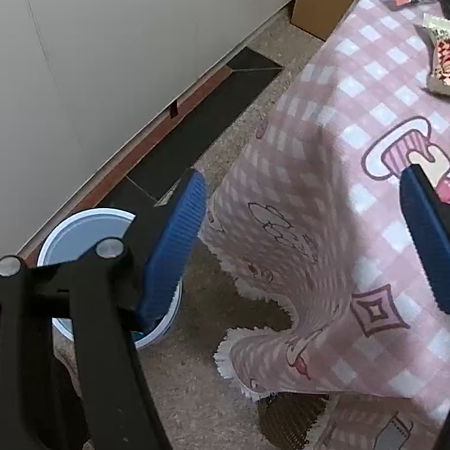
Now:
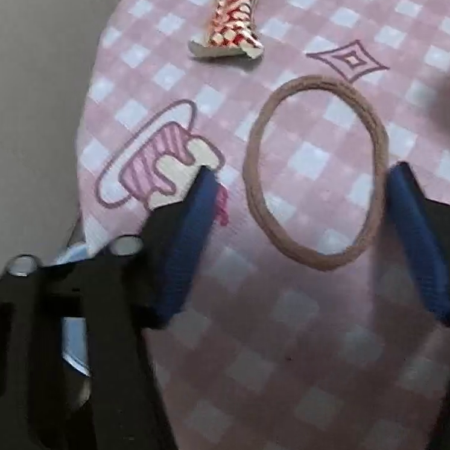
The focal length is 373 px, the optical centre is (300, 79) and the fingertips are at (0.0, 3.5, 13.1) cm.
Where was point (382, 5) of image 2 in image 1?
out of view
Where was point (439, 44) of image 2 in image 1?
out of view
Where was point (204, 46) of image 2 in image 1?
[437, 84]
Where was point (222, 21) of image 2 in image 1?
[447, 70]
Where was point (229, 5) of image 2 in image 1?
out of view
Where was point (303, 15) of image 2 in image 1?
out of view
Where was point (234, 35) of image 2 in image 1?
out of view
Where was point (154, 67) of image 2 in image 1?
[393, 84]
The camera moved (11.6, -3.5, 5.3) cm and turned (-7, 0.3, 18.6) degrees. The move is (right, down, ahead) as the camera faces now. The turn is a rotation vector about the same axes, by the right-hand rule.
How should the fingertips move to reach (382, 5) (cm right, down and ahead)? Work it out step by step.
Match in image 1: out of view, so can't triangulate
Depth: about 18.4 cm
Right of the camera: about 4.2 cm
Down from the camera: about -3.8 cm
From the fingertips = (right, down, depth) - fingertips = (4.2, -3.8, 18.4) - (0.0, 3.5, 13.1) = (4.2, -7.3, 5.3) cm
Would the fingertips close on that exact spot? no
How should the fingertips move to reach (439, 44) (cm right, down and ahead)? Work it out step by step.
Match in image 1: out of view, so can't triangulate
Depth: about 16.7 cm
Right of the camera: about 6.6 cm
Down from the camera: about -1.6 cm
From the fingertips = (right, down, depth) - fingertips = (6.6, -1.6, 16.7) - (0.0, 3.5, 13.1) = (6.6, -5.1, 3.6) cm
Would the fingertips close on that exact spot? no
